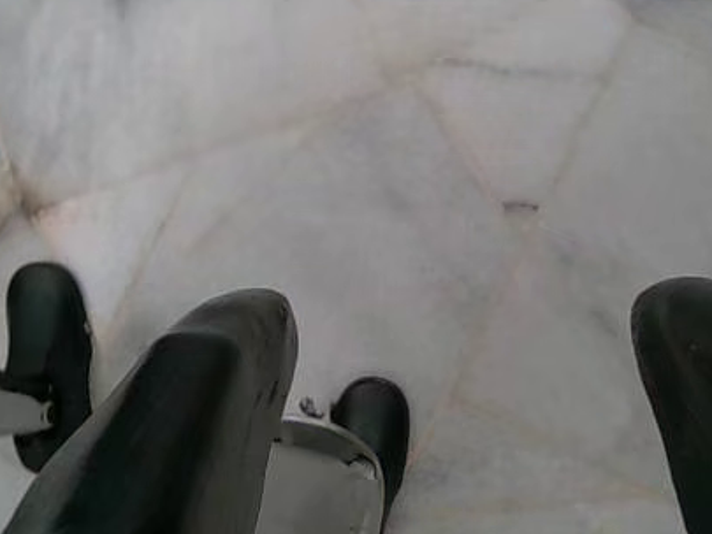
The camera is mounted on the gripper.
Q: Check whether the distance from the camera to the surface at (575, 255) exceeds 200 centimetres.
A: nope
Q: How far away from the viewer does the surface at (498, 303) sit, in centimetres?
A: around 63.5 centimetres
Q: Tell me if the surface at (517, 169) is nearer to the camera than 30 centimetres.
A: nope
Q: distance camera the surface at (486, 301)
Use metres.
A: around 0.636 metres
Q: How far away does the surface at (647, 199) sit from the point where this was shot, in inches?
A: around 24.4 inches
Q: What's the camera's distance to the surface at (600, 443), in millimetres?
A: around 621 millimetres
